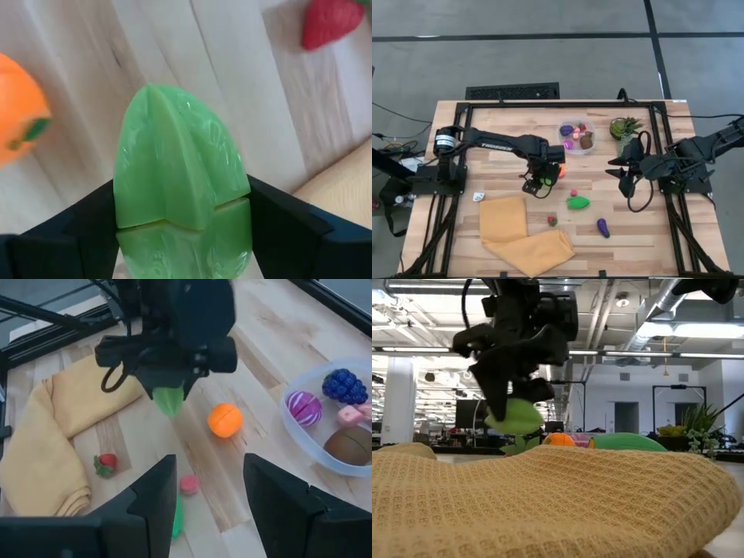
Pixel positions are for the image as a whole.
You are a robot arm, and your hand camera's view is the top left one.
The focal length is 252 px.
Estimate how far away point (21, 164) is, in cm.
14.5
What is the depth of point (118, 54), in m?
0.147
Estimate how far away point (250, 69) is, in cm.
16.5
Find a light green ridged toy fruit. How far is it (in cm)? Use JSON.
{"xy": [177, 178], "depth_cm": 8.2}
